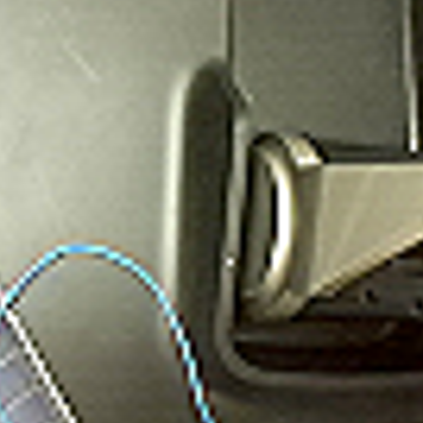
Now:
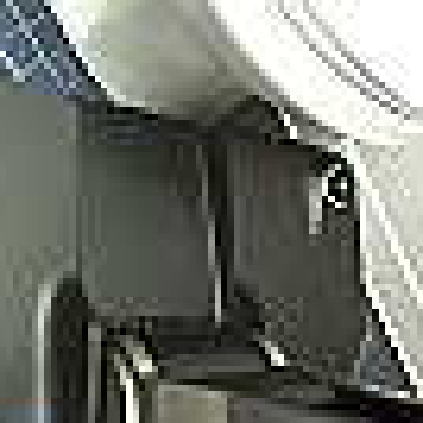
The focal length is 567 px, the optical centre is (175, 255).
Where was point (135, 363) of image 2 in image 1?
[293, 153]
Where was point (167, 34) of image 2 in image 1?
out of view
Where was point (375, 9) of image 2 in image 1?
out of view
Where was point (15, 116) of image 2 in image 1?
out of view
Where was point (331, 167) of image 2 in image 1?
out of view
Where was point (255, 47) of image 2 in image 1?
out of view
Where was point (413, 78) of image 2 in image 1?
out of view
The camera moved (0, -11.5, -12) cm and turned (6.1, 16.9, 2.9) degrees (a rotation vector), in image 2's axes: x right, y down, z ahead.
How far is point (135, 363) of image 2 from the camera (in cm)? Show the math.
In image 1: (293, 153)
Lens distortion: small
Corrected for the turn = (293, 153) rotated by (-6.1, -16.9, -2.9) degrees = (120, 214)
Shift in y = 214 - 363 = -149 px
Pixels from centre = 214 - 255 = -41 px
Depth = (focal length * move down - pixels from centre * move ahead) / shift = (567 * (-11.5) - (-41) * (-12)) / (-149) = (-6520.5 - 492) / (-149) = -7012.5 / (-149) = 47.1 cm
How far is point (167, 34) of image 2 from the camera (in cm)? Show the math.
In image 1: out of view, so can't triangulate
Depth by eye ≈ 72.6 cm
